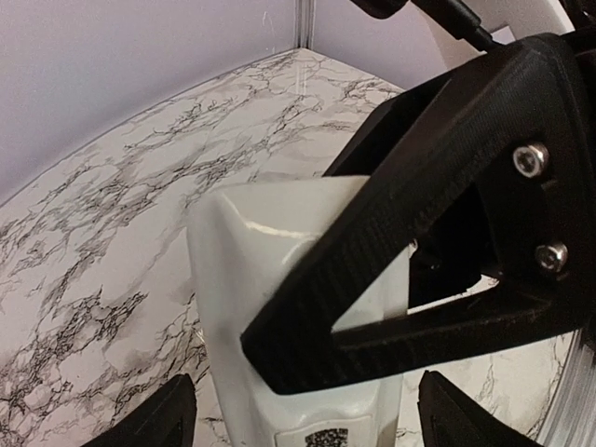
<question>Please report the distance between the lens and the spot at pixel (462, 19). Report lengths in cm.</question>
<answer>I'd estimate 6.5 cm.</answer>
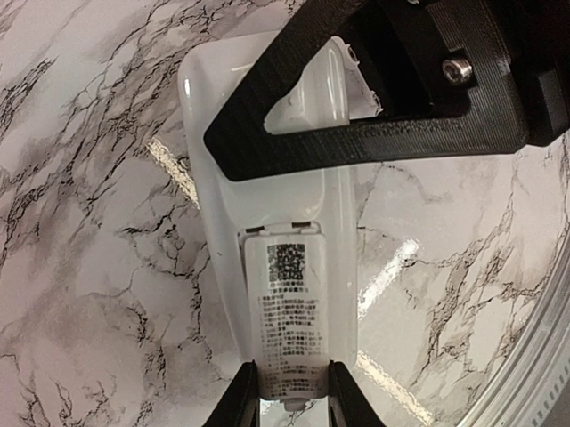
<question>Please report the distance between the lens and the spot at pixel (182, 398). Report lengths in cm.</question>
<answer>I'd estimate 13.6 cm.</answer>
